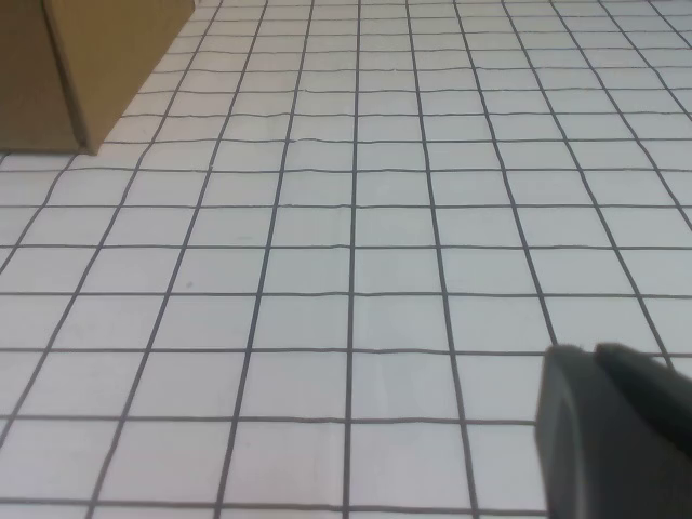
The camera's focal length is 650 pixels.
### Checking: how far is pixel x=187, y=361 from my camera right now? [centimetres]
30.0 centimetres

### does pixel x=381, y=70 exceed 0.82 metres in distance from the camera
No

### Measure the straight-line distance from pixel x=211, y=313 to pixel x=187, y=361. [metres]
0.033 metres

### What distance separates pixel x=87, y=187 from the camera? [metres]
0.417 metres

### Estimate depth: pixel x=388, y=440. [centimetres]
26.3 centimetres

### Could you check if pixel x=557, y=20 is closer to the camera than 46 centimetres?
No

